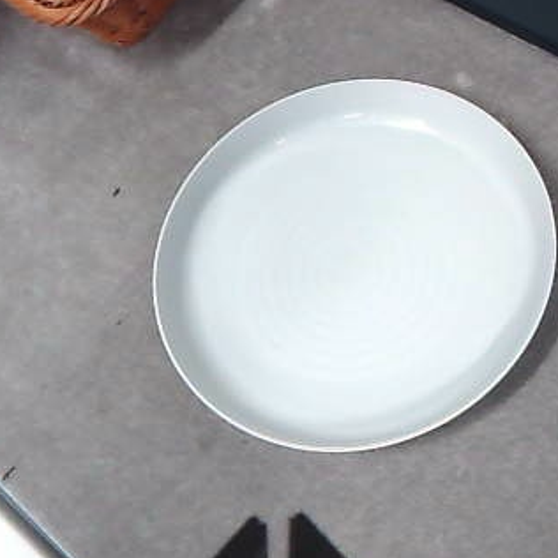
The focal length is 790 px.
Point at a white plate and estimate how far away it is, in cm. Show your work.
Location: (355, 260)
Endpoints: (171, 357), (537, 174)
Size in pixels = √((537 − 171)² + (357 − 174)²) = 409 px
Actual size ≈ 18.4 cm
Distance = focal length × actual size ÷ size in pixels = 790 × 18.4 ÷ 409 = 35.5 cm
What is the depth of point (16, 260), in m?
0.434
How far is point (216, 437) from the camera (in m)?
0.369
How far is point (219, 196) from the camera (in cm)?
40.2
